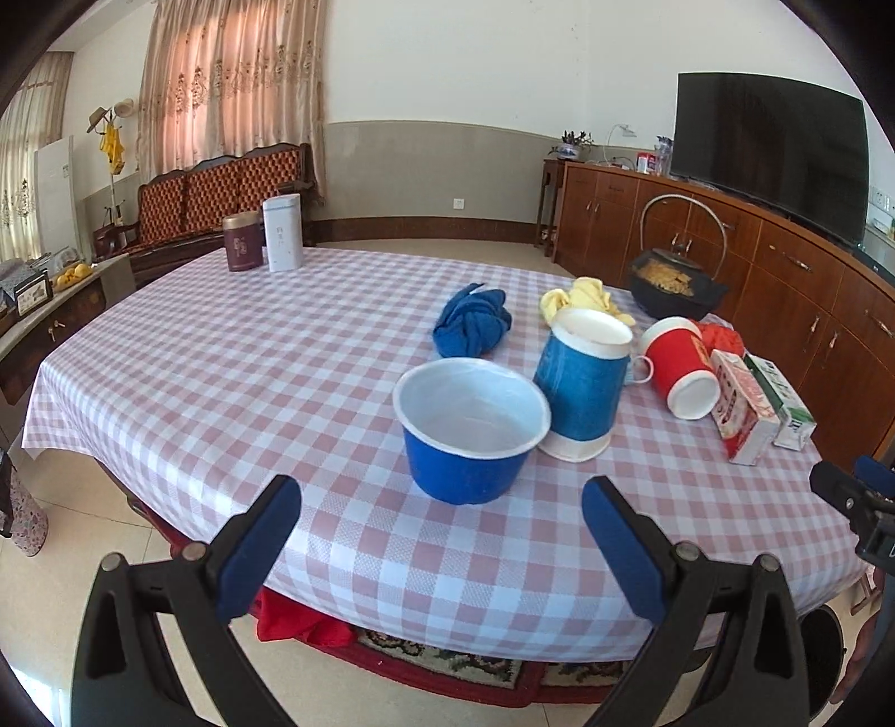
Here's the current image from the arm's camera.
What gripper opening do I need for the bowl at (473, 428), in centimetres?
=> 7.9 centimetres
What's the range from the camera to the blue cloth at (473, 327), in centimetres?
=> 28.8 centimetres
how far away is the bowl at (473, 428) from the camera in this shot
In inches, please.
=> 8.4 inches
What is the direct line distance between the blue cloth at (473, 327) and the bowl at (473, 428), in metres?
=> 0.106 metres
